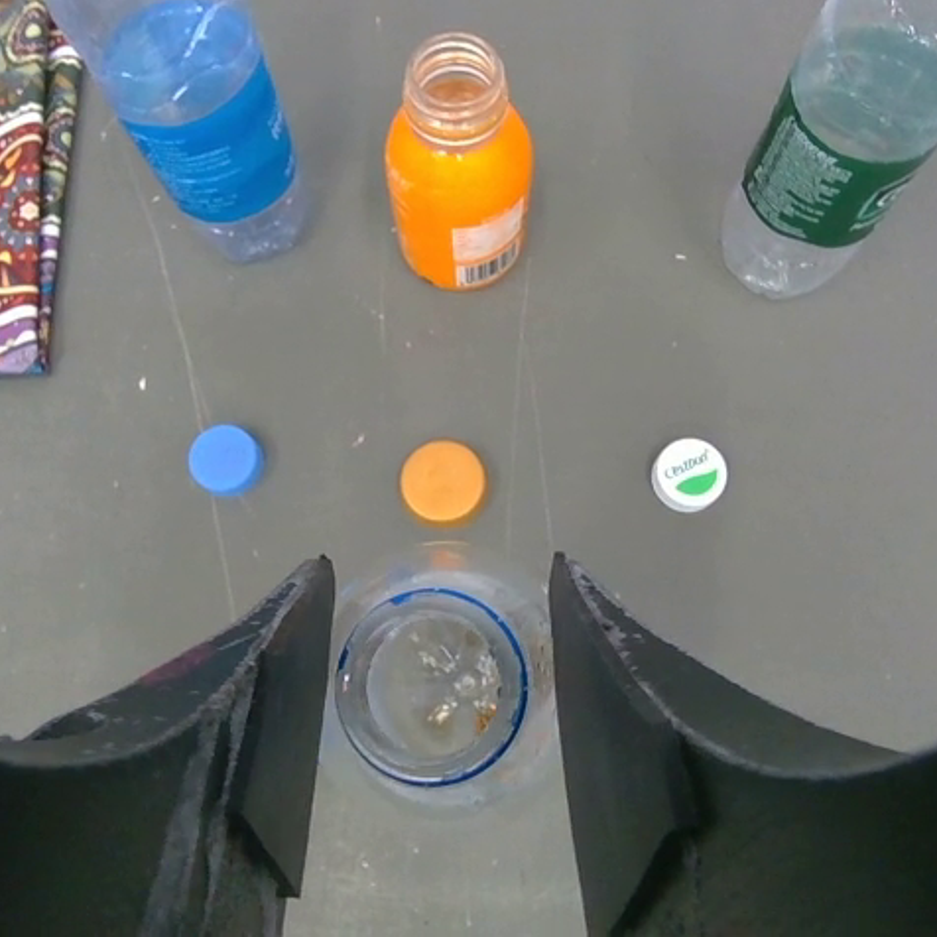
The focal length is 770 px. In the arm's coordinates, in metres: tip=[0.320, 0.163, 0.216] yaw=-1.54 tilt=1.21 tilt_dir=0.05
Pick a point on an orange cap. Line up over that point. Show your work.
Orange cap: pixel (445, 475)
Going straight down, the gripper lands at: (472, 668)
Gap right in the picture: about -0.011 m
Gap up in the picture: about 0.084 m
Picture right, in the arm's axes = (cos(yaw), sin(yaw)) = (cos(-1.54), sin(-1.54)) = (0.031, -1.000)
Picture up, in the arm's axes = (-sin(yaw), cos(yaw)) = (1.000, 0.031)
Move = gap right * picture right + gap up * picture up = -0.011 * (0.031, -1.000) + 0.084 * (1.000, 0.031) = (0.084, 0.014) m
Goal = tip + move = (0.320, 0.163) + (0.084, 0.014) = (0.404, 0.177) m
Distance to move = sqrt(0.084^2 + 0.014^2) = 0.085 m
Lined up before moving (within 0.02 m)? 0.085 >= 0.02, so no
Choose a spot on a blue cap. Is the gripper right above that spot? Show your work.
Blue cap: pixel (225, 455)
Going straight down, the gripper lands at: (472, 668)
Gap right in the picture: about -0.114 m
Gap up in the picture: about 0.095 m
Picture right, in the arm's axes = (cos(yaw), sin(yaw)) = (cos(-1.54), sin(-1.54)) = (0.031, -1.000)
Picture up, in the arm's axes = (-sin(yaw), cos(yaw)) = (1.000, 0.031)
Move = gap right * picture right + gap up * picture up = -0.114 * (0.031, -1.000) + 0.095 * (1.000, 0.031) = (0.091, 0.117) m
Goal = tip + move = (0.320, 0.163) + (0.091, 0.117) = (0.411, 0.280) m
Distance to move = sqrt(0.091^2 + 0.117^2) = 0.148 m
Lined up (within 0.02 m)? 0.148 >= 0.02, so no
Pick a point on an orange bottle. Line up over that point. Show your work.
Orange bottle: pixel (457, 144)
Going straight down, the gripper lands at: (472, 668)
Gap right in the picture: about -0.002 m
Gap up in the picture: about 0.190 m
Picture right, in the arm's axes = (cos(yaw), sin(yaw)) = (cos(-1.54), sin(-1.54)) = (0.031, -1.000)
Picture up, in the arm's axes = (-sin(yaw), cos(yaw)) = (1.000, 0.031)
Move = gap right * picture right + gap up * picture up = -0.002 * (0.031, -1.000) + 0.190 * (1.000, 0.031) = (0.190, 0.008) m
Goal = tip + move = (0.320, 0.163) + (0.190, 0.008) = (0.510, 0.171) m
Distance to move = sqrt(0.190^2 + 0.008^2) = 0.190 m
Lined up before moving (within 0.02 m)? 0.190 >= 0.02, so no
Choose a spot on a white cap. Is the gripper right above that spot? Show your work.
White cap: pixel (689, 469)
Going straight down, the gripper lands at: (472, 668)
Gap right in the picture: about 0.100 m
Gap up in the picture: about 0.087 m
Picture right, in the arm's axes = (cos(yaw), sin(yaw)) = (cos(-1.54), sin(-1.54)) = (0.031, -1.000)
Picture up, in the arm's axes = (-sin(yaw), cos(yaw)) = (1.000, 0.031)
Move = gap right * picture right + gap up * picture up = 0.100 * (0.031, -1.000) + 0.087 * (1.000, 0.031) = (0.090, -0.097) m
Goal = tip + move = (0.320, 0.163) + (0.090, -0.097) = (0.410, 0.066) m
Distance to move = sqrt(0.090^2 + (-0.097)^2) = 0.132 m
Lined up (within 0.02 m)? 0.132 >= 0.02, so no
